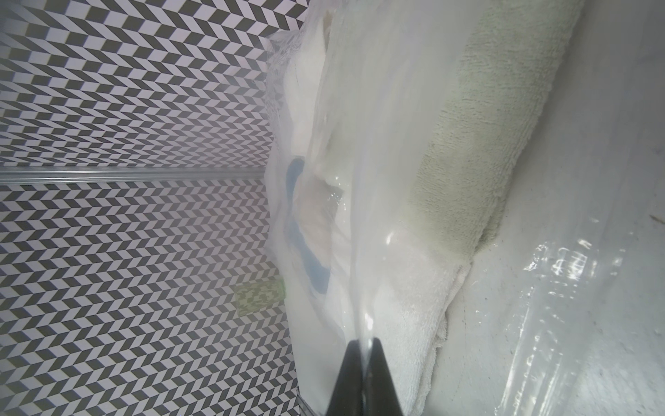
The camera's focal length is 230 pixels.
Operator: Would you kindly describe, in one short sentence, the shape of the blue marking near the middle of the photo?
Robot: It is a curved, arc-like shape.
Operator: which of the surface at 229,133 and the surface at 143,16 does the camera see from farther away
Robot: surface at 229,133
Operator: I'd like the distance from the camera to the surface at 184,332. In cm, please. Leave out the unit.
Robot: 63
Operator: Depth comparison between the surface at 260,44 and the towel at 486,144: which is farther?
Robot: surface at 260,44
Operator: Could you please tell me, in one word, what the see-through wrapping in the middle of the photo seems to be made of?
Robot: Plastic
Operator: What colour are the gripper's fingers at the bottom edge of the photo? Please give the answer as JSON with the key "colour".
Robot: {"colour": "black"}
